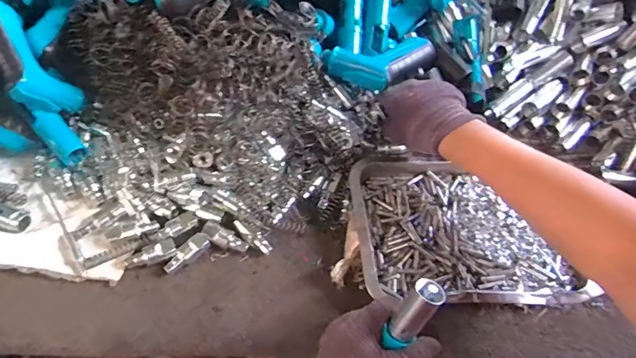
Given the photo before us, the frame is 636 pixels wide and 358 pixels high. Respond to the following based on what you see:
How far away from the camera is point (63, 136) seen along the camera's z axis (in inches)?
18.96

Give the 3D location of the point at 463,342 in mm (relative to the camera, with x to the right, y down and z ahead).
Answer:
(152, 172, 460)

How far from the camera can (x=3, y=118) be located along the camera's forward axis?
483 millimetres

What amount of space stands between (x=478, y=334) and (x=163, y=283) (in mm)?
340

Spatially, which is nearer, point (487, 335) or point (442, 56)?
point (487, 335)

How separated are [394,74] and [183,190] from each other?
0.28 m

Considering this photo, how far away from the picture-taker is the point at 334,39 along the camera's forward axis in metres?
0.56

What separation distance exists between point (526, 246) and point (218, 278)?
0.35 metres

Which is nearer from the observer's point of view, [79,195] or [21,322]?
[21,322]

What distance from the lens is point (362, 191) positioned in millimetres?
511

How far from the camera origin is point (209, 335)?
1.420ft

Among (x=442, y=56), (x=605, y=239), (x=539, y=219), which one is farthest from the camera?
(x=442, y=56)

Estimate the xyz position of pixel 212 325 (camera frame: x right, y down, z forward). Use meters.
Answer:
(-0.110, 0.153, 0.437)

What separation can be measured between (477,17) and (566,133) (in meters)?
0.20

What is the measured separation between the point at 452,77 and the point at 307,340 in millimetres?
386

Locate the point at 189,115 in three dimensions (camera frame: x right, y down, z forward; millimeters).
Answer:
(-144, -71, 476)

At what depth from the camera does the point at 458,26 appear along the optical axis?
61.4cm

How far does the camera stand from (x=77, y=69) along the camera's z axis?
52.0 cm

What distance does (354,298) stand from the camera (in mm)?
473

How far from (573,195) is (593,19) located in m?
0.39

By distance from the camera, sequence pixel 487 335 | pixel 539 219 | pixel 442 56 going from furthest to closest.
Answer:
pixel 442 56 → pixel 487 335 → pixel 539 219

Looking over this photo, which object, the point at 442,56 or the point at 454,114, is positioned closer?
the point at 454,114

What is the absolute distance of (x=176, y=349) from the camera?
423 mm
